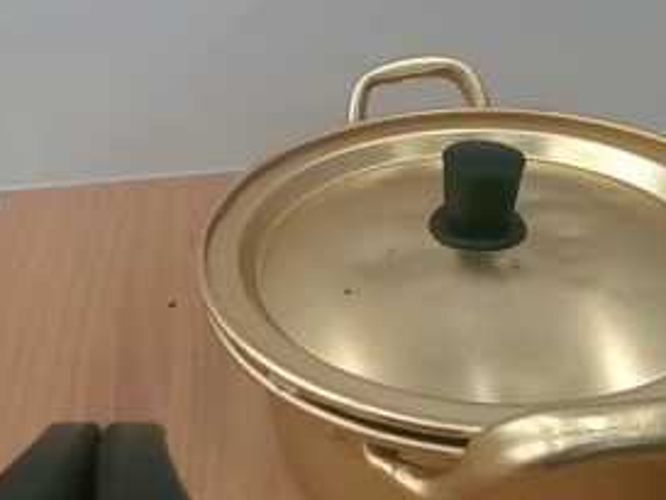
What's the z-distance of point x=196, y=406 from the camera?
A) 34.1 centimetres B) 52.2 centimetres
A
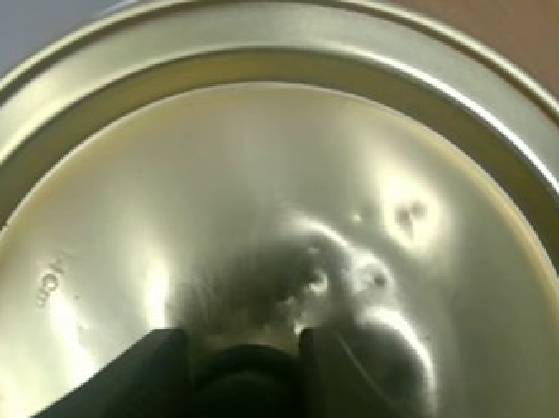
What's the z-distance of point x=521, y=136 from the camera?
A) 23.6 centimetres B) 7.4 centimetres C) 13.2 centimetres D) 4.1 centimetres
C
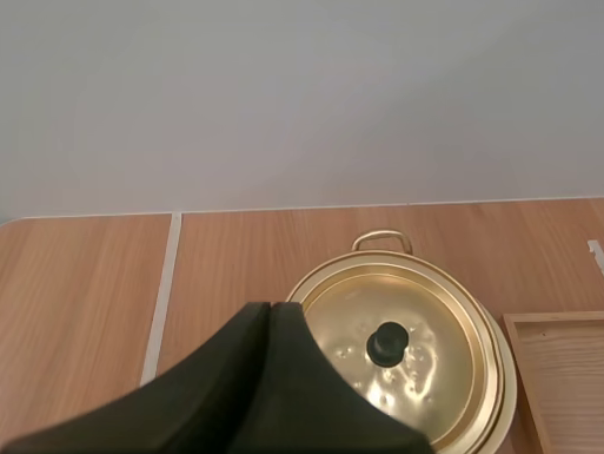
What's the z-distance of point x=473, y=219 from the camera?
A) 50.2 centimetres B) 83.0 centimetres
A
